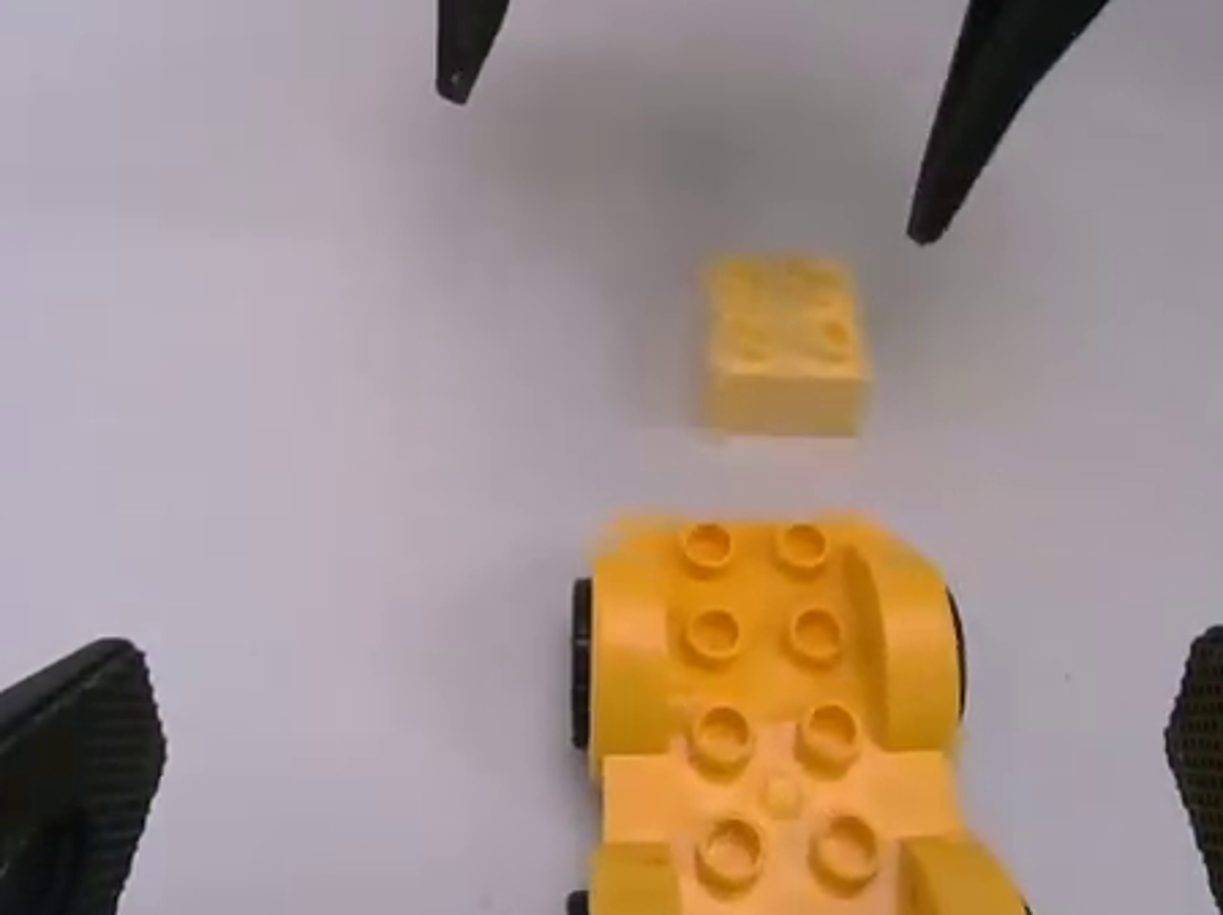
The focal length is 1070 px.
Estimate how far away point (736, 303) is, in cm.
22.5
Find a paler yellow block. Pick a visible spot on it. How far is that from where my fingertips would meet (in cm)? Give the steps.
Where the fingertips would meet: at (669, 693), depth ≈ 9.5 cm
Paler yellow block: at (788, 358), depth ≈ 21.6 cm
Forward = object depth - fingertip depth = 21.6 - 9.5 = 12.1 cm
Right of the fingertips ≈ 2.5 cm
Down from the fingertips ≈ -2.4 cm
Straight-line distance = √(forward² + right² + down²) = √(12.1² + 2.5² + (-2.4)²) = 12.6 cm
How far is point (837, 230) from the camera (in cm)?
27.4
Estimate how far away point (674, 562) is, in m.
0.177
